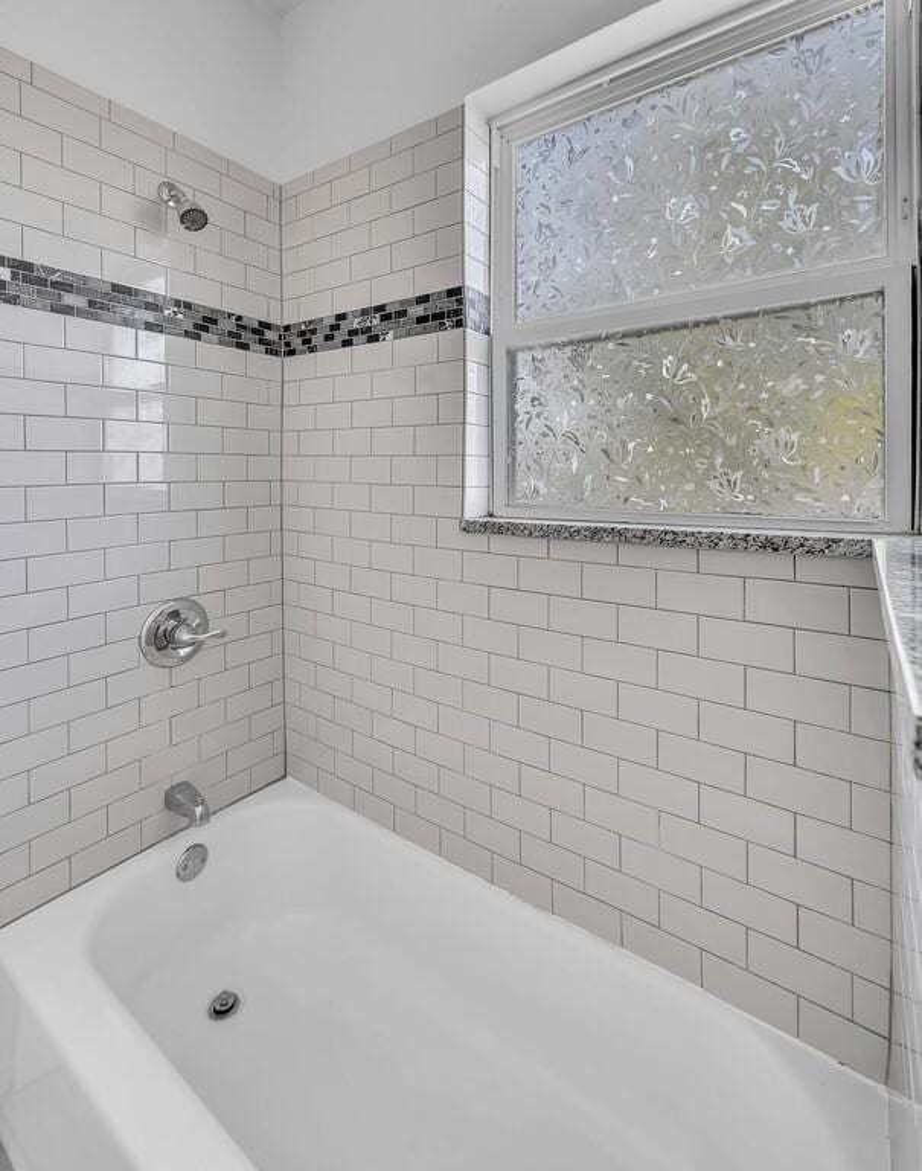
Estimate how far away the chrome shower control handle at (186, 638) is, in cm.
187.2
